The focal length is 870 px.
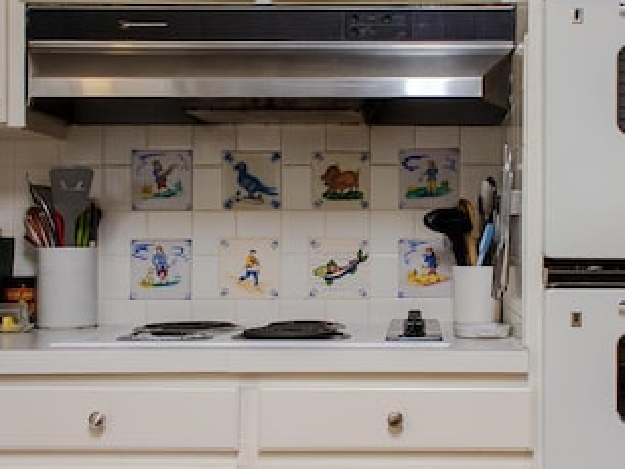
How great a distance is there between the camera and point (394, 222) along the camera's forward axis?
2133 mm

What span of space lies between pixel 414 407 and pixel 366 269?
591mm

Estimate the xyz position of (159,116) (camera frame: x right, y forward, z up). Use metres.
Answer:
(-0.36, 2.13, 0.28)

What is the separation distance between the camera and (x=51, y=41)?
1914mm

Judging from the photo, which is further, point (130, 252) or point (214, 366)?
point (130, 252)

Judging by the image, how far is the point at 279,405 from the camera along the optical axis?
163 cm

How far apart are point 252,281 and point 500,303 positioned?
0.62 meters

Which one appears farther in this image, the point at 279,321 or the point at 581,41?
the point at 279,321

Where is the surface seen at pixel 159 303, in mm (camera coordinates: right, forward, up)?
(-372, 2194, -169)

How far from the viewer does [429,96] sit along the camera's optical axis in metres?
1.79

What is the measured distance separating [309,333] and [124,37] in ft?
2.44

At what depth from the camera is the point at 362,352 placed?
160cm

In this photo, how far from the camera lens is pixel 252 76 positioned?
1849mm

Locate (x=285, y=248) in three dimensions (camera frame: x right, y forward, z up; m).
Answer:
(-0.06, 2.16, -0.03)

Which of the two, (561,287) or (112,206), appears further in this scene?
(112,206)

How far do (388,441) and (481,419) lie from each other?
0.58 feet

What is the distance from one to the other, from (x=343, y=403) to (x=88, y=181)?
904 mm

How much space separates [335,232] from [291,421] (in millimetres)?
637

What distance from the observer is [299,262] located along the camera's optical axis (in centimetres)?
216

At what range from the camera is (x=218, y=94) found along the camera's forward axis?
6.05 ft

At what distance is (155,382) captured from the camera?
1659mm
